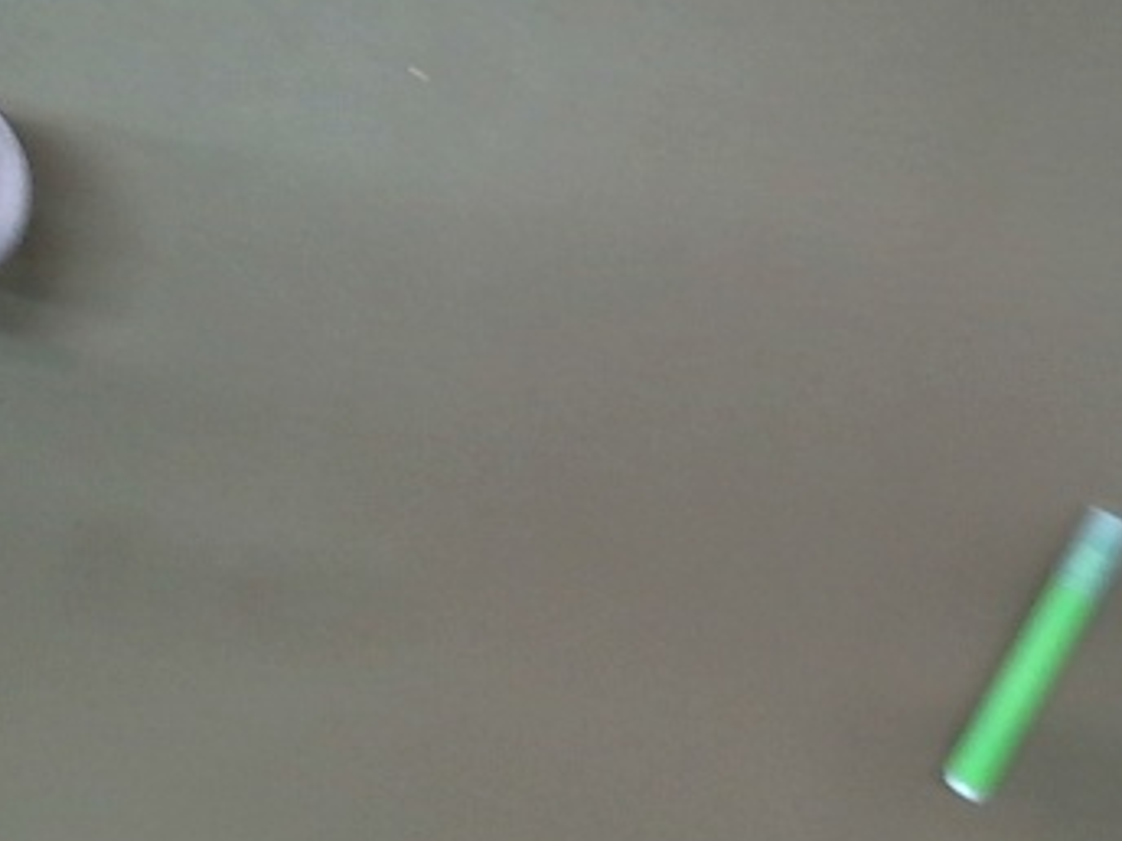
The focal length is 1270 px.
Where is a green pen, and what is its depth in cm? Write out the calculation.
Pixel: (1068, 601)
Opposite edges: (960, 795), (1115, 516)
Size in pixels = sqrt((1115 - 960)**2 + (795 - 516)**2) = 319 px
Physical size ~ 13.3 cm
Distance from the camera = focal length * physical size / size in pixels = 1270 * 13.3 / 319 = 52.9 cm
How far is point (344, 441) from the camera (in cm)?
53.9
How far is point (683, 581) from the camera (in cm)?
53.3
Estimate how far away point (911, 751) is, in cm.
53.6
